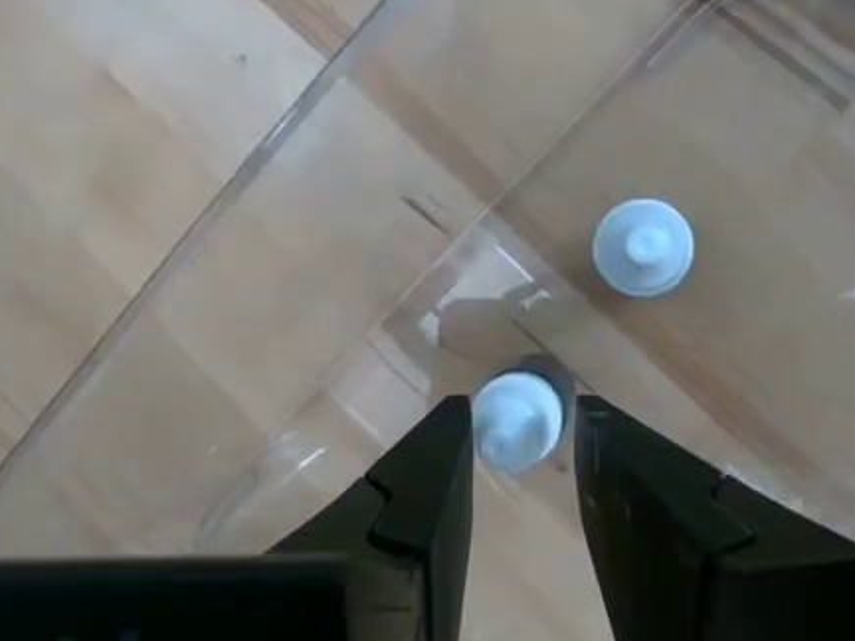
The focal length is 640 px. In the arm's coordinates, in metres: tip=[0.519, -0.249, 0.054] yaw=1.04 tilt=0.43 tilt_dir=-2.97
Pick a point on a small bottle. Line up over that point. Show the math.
Small bottle: pixel (525, 400)
Going straight down, the gripper lands at: (531, 411)
Error right in the picture: about -0.001 m
Error up in the picture: about 0.002 m
Picture right, in the arm's axes = (cos(yaw), sin(yaw)) = (cos(1.04), sin(1.04)) = (0.506, 0.862)
Picture up, in the arm's axes = (-sin(yaw), cos(yaw)) = (-0.862, 0.506)
Move = error right * picture right + error up * picture up = -0.001 * (0.506, 0.862) + 0.002 * (-0.862, 0.506) = (-0.002, 0.000) m
Target = tip + move = (0.519, -0.249) + (-0.002, 0.000) = (0.517, -0.249) m
Distance to move = sqrt((-0.002)^2 + 0.000^2) = 0.002 m
Lined up to begin with (within 0.02 m)? 0.002 < 0.02, so yes
